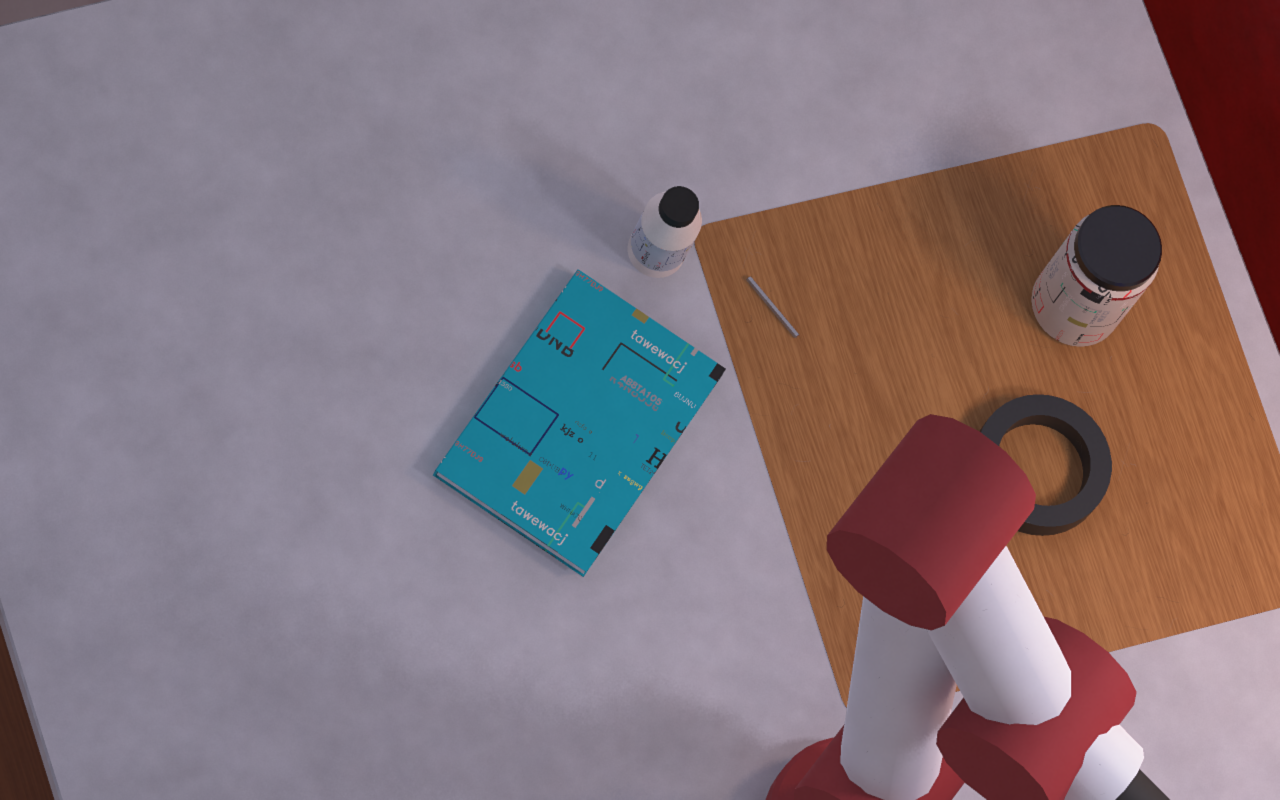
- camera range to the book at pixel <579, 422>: 3.94 m
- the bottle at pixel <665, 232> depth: 3.93 m
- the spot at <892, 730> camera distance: 3.57 m
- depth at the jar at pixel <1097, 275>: 3.93 m
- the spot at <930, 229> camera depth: 4.07 m
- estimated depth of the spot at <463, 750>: 3.85 m
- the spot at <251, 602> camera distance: 3.86 m
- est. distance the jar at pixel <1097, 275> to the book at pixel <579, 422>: 0.42 m
